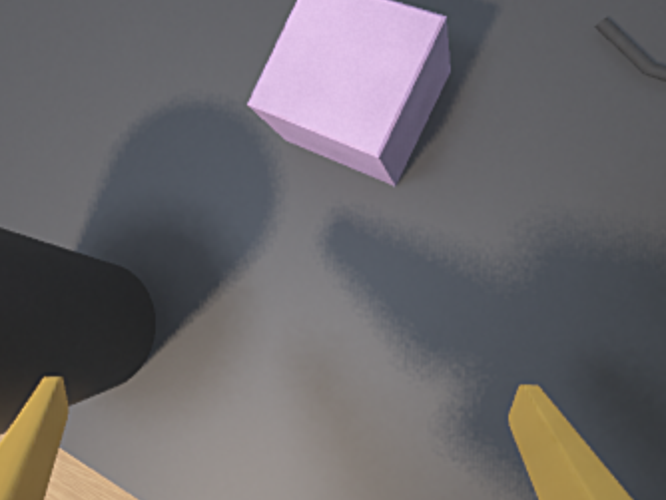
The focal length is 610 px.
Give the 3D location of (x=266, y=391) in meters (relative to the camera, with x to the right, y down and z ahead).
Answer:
(-0.024, 0.049, 0.218)

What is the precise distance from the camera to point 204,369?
0.223 metres

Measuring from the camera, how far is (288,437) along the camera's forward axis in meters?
0.215

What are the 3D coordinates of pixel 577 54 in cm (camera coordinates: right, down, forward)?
(7.8, -6.4, 20.7)

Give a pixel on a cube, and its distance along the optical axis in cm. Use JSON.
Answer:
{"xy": [353, 76], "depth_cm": 17.6}

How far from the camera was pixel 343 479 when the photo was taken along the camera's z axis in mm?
210

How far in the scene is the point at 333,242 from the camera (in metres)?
0.218

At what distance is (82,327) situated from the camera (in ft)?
0.568

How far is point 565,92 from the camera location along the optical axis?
0.207 metres

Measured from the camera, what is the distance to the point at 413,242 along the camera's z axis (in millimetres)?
212

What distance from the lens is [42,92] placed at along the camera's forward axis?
0.249 meters
